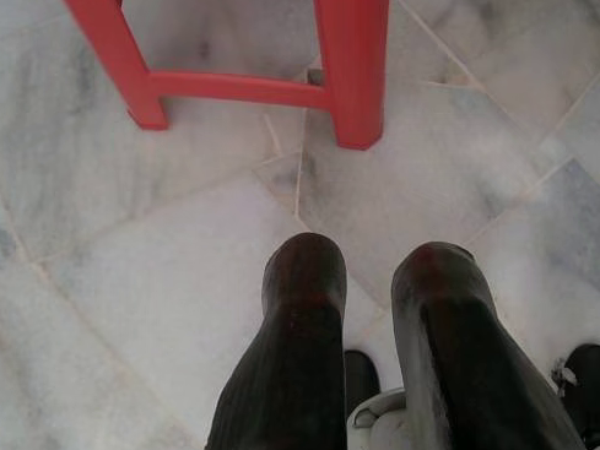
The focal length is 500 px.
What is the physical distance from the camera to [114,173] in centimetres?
68.0

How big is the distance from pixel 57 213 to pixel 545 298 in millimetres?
649

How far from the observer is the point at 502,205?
0.640 metres

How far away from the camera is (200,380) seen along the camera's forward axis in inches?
24.57

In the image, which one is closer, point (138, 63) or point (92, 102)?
point (138, 63)

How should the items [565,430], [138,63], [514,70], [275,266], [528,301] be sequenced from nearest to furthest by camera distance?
[565,430], [275,266], [138,63], [528,301], [514,70]

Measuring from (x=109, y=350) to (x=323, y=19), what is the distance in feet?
1.556

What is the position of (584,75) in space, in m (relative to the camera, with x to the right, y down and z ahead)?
(0.394, -0.208, 0.667)

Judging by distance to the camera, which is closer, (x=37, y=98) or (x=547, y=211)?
(x=547, y=211)

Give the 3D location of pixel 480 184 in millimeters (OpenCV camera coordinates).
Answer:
(240, -54, 647)

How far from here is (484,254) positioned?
0.629 meters

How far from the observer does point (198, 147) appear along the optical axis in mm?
678

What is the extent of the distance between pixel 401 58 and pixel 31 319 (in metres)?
0.600

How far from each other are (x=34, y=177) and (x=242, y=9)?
0.362 m

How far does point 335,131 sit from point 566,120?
0.319m

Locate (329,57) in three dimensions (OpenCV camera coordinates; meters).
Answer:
(0.029, -0.159, 0.475)

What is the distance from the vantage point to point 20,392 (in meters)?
0.638

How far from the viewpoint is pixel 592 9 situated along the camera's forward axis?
685 mm

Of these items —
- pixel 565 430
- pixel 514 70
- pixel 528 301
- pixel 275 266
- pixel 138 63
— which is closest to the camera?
pixel 565 430

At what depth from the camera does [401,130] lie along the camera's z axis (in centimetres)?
66.6

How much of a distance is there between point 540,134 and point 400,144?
0.627 feet

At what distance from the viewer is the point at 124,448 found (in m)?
0.616

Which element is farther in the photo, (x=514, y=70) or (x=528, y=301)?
(x=514, y=70)
